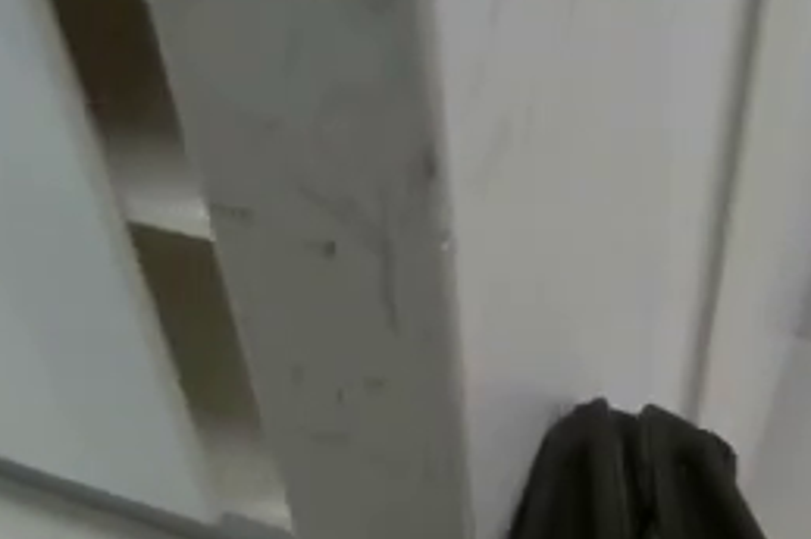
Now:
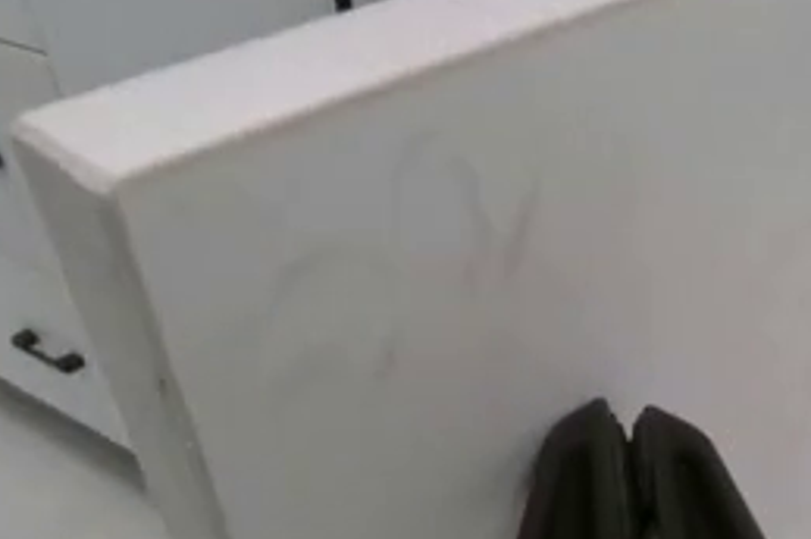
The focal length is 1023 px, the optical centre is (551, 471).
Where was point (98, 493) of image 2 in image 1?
out of view
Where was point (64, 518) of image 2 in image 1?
out of view
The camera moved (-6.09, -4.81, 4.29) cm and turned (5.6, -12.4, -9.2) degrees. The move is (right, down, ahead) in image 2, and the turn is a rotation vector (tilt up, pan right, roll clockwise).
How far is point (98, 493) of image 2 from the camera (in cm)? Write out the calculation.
Match in image 1: out of view, so can't triangulate
Depth ≈ 116.9 cm
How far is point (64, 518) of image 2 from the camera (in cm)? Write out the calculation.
Match in image 1: out of view, so can't triangulate
Depth ≈ 114.0 cm
